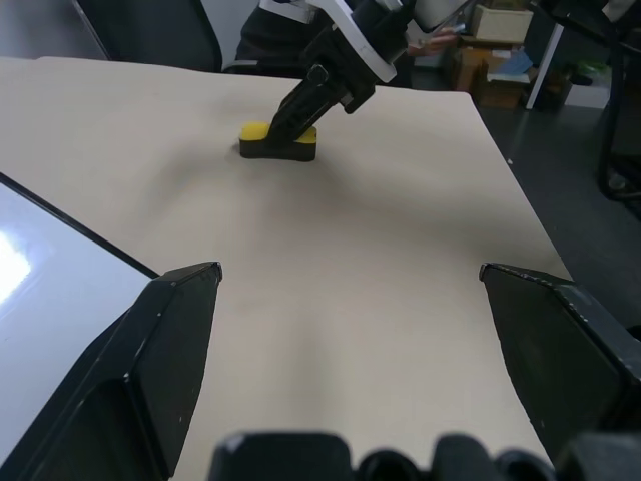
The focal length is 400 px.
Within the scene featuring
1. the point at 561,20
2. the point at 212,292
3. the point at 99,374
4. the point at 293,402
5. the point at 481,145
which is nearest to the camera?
the point at 99,374

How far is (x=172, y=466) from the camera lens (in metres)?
0.068

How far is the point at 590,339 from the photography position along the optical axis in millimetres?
64

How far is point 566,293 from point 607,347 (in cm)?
1.3

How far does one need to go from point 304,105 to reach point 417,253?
15.3 cm

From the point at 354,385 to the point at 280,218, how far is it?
0.498 ft

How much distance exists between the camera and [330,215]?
0.323 meters

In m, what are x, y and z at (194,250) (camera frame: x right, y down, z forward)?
(-0.089, 0.005, 0.280)

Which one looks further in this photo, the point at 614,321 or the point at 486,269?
the point at 486,269

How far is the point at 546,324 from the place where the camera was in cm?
7.5

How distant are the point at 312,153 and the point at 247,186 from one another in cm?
7.1

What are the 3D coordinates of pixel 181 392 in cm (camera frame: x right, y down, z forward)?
(-2.6, 2.8, 7.3)

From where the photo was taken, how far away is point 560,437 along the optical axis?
70mm

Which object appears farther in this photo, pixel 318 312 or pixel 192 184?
pixel 192 184

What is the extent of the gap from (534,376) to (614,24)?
30.0cm

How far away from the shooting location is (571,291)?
0.074 metres

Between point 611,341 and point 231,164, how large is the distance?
350mm

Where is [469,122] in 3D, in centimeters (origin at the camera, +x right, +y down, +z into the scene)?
(18.2, -14.7, 48.3)

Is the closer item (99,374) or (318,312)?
(99,374)

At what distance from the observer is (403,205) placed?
338 mm

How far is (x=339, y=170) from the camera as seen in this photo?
374 mm

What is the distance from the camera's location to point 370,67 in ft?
0.947

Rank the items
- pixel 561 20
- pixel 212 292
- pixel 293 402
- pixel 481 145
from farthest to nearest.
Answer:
pixel 481 145 → pixel 561 20 → pixel 293 402 → pixel 212 292
